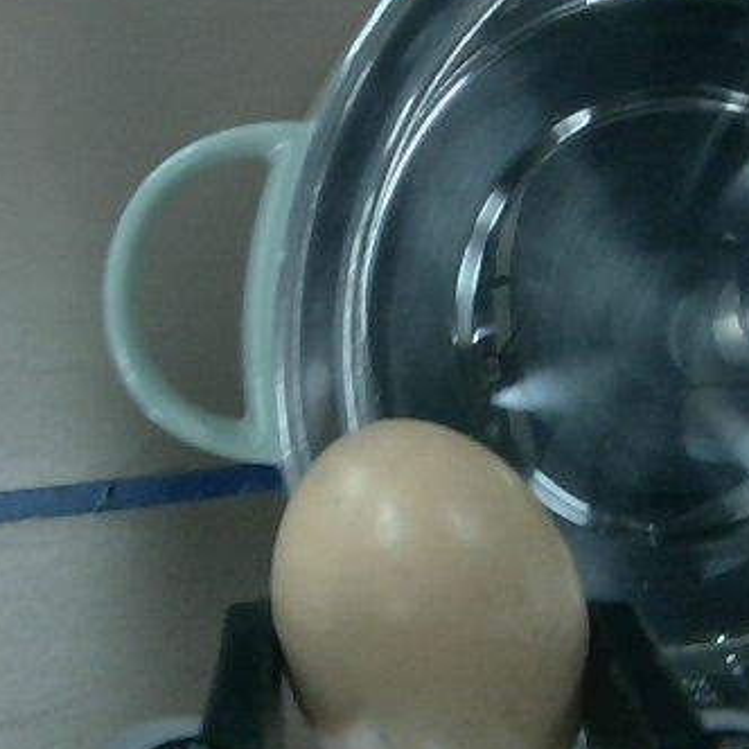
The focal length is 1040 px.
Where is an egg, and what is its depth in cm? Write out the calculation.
Location: (429, 619)
Edge pixels: (284, 661), (579, 584)
Span in the image = sqrt((579 - 284)^2 + (661 - 584)^2) = 305 px
Physical span ≈ 4.3 cm
Distance = focal length * physical span / span in the image = 1040 * 4.3 / 305 = 14.7 cm
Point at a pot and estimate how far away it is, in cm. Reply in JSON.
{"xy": [666, 199], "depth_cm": 29.7}
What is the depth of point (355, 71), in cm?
21.0
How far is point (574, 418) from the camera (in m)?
0.301
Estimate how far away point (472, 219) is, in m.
0.287
